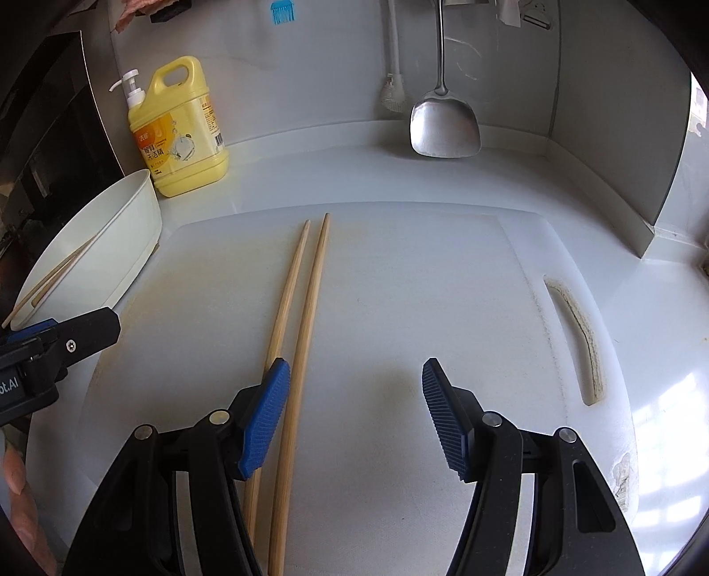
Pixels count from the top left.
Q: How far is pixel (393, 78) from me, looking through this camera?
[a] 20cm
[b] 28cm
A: b
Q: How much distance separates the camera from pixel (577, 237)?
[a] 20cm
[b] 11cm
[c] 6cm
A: a
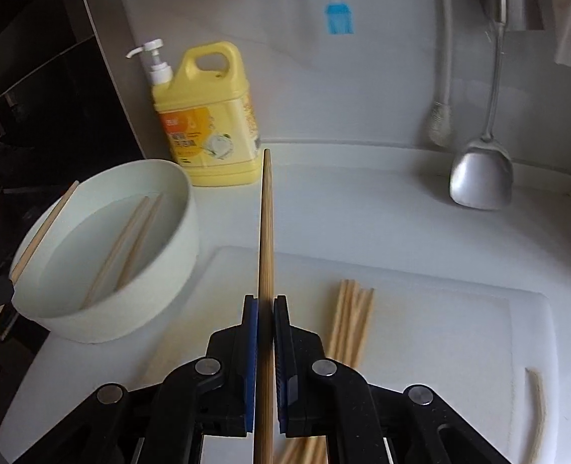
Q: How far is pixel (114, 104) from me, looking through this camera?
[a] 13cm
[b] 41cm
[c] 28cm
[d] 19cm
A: b
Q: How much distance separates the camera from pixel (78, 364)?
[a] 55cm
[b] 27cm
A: b
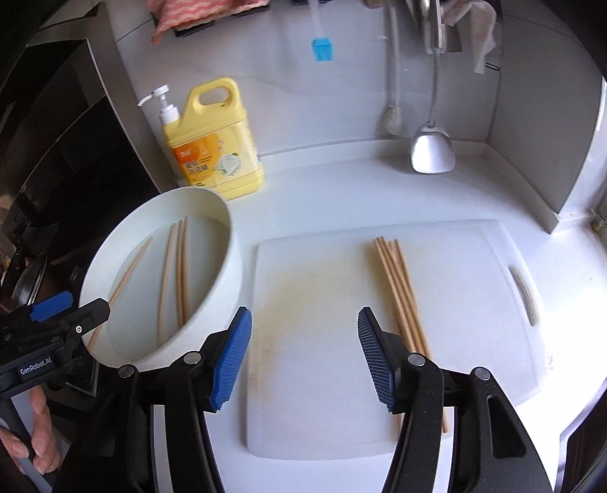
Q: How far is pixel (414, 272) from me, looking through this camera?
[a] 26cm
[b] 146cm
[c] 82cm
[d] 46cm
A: a
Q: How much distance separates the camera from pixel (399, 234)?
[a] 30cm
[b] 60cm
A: a
